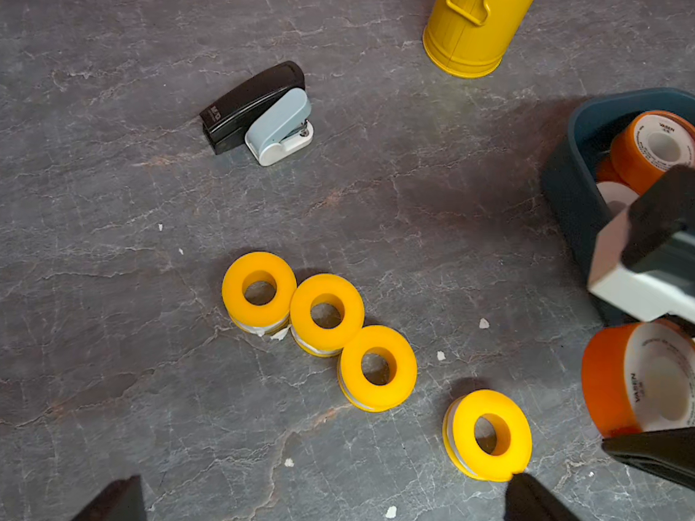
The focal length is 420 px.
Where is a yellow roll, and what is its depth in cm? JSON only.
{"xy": [381, 340], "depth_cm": 31.6}
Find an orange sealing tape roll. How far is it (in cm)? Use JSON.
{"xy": [647, 376], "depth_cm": 21.7}
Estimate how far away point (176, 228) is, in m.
0.361
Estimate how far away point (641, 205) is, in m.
0.156
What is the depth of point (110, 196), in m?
0.368
